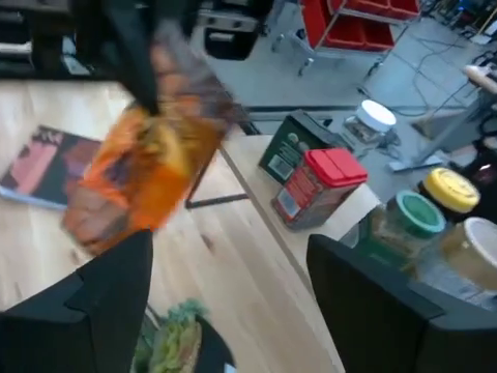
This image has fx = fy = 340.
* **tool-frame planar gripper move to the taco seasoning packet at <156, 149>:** Left by 3.2 centimetres, up by 1.8 centimetres
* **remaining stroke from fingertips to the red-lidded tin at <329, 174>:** 20.7 centimetres
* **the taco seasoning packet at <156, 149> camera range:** 15.6 centimetres
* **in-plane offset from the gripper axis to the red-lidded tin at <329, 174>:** Right by 11.1 centimetres, down by 4.4 centimetres
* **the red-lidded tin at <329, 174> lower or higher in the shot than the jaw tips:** Higher
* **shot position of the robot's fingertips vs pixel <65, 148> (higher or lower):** Lower
